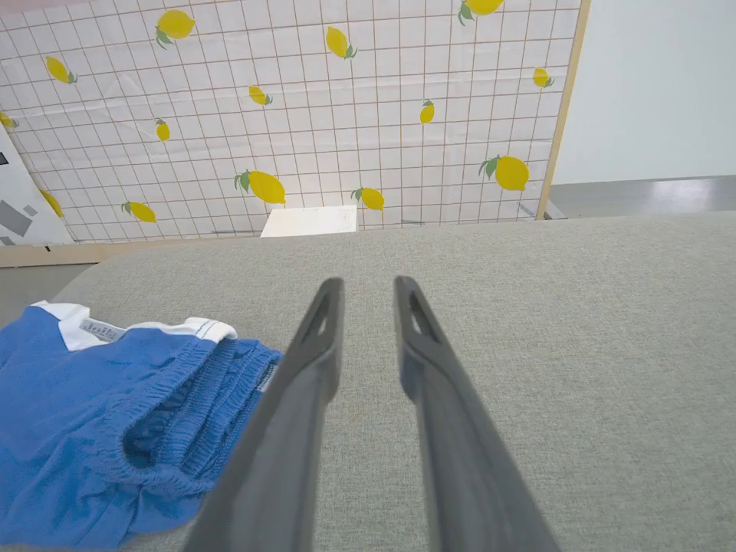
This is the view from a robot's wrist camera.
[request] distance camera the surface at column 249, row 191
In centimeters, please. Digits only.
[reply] 91.9
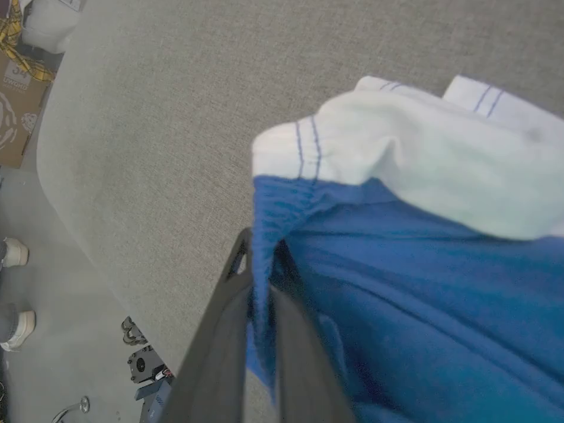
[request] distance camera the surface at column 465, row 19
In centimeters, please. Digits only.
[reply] 13.5
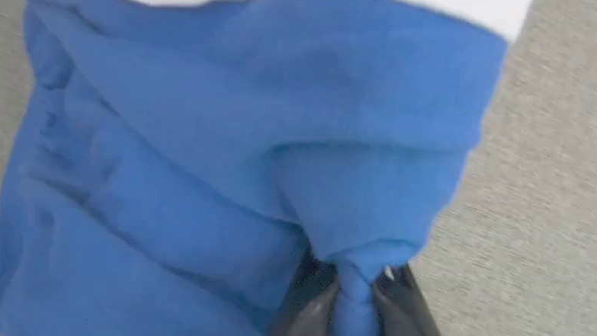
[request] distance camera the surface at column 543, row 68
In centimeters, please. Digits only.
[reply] 15.7
